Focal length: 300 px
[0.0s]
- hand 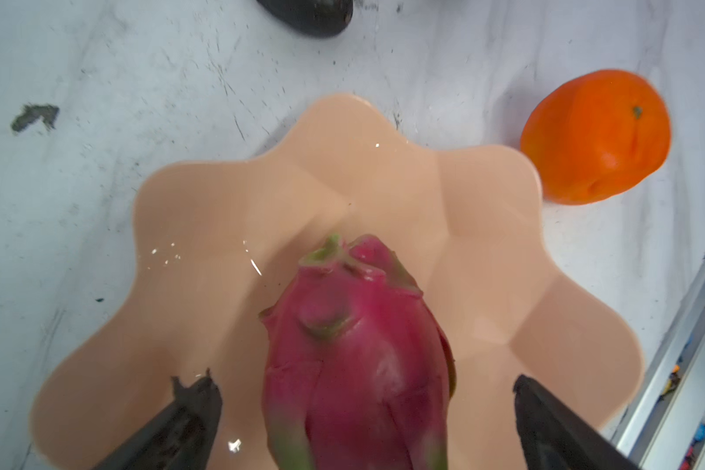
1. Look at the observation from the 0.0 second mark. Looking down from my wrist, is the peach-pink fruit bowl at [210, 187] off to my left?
Yep.
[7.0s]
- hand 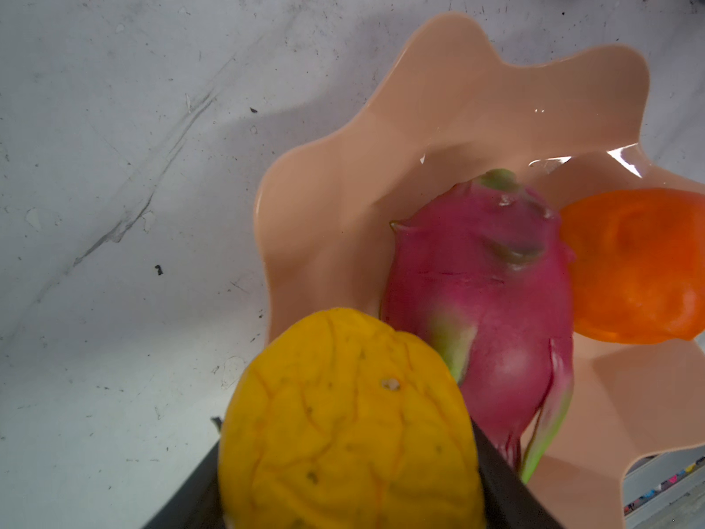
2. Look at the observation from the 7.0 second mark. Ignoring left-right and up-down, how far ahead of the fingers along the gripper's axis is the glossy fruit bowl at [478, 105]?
Looks like 110 mm.
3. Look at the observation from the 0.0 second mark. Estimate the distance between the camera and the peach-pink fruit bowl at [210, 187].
About 150 mm from the camera.
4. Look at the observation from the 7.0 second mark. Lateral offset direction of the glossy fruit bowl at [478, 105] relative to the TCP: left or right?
Right, as far as I can tell.
